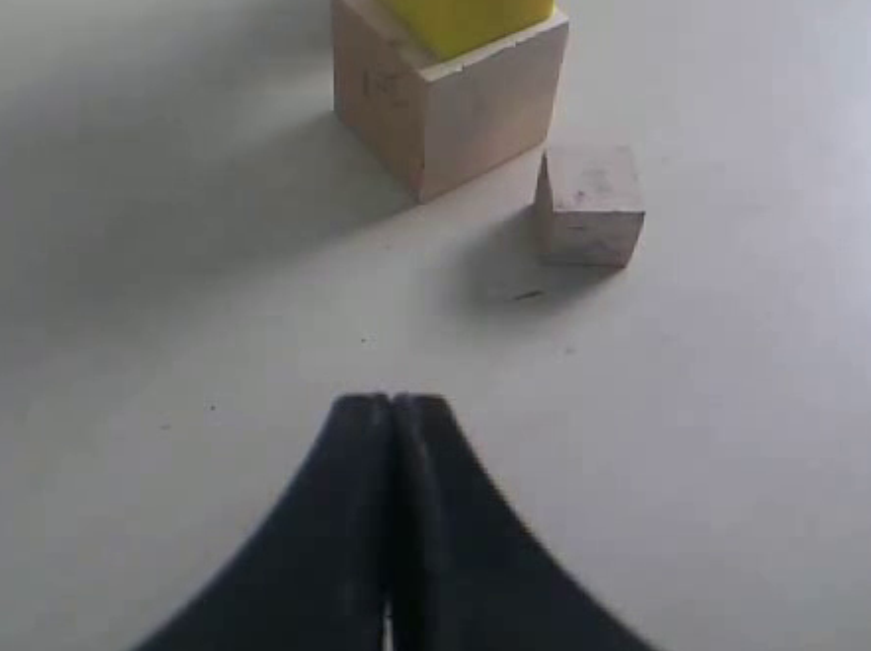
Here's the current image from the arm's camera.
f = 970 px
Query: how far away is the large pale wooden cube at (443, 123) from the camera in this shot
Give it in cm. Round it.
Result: 44 centimetres
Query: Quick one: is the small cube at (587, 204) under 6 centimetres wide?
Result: yes
